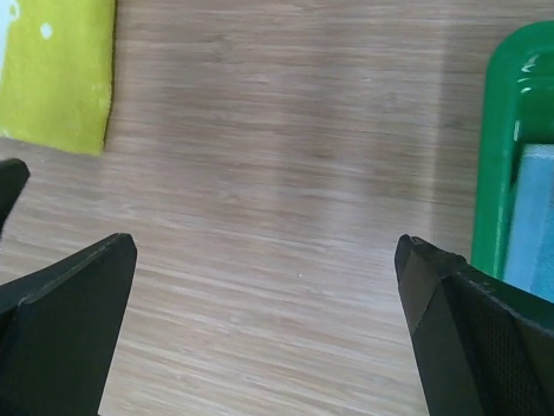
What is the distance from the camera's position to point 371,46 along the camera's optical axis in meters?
0.25

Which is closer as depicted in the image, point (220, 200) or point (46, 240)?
point (220, 200)

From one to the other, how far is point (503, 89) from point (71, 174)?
28.2cm

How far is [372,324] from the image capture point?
273 mm

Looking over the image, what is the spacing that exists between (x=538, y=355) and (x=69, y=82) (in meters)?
0.31

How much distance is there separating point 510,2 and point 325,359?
0.22 meters

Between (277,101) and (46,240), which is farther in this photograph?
(46,240)

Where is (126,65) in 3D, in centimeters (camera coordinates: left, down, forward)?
(9.8, -9.3, 29.8)

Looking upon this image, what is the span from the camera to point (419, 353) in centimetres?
13.1

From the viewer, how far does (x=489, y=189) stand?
0.18 meters

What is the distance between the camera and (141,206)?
0.31 metres

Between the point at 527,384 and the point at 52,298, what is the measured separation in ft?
0.30

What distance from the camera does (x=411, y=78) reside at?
0.797 ft

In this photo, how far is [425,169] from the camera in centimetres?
24.8

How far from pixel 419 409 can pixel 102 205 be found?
0.802 ft

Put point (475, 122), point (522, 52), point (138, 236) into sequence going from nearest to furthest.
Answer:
point (522, 52)
point (475, 122)
point (138, 236)

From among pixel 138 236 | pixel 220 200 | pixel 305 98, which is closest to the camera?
pixel 305 98

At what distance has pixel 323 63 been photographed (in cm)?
25.7

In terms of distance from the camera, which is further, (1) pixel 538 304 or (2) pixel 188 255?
(2) pixel 188 255

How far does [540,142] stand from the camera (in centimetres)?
22.6

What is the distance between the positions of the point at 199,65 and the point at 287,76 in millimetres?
58

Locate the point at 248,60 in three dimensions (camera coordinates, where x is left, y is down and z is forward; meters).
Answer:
(0.017, -0.087, 0.271)

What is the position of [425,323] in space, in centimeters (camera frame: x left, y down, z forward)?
(-4.0, 3.1, 12.6)
